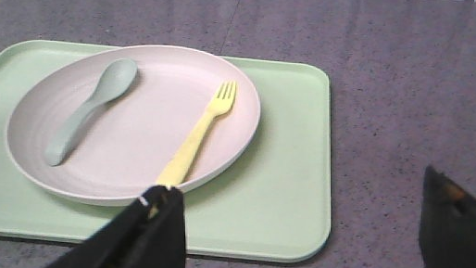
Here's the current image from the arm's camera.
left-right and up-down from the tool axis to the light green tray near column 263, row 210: left 2.7 cm, then down 15.6 cm
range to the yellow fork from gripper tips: 29.5 cm
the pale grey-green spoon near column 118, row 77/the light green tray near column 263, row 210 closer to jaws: the light green tray
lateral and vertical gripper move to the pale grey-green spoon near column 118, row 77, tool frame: left 18.9 cm, then down 8.8 cm
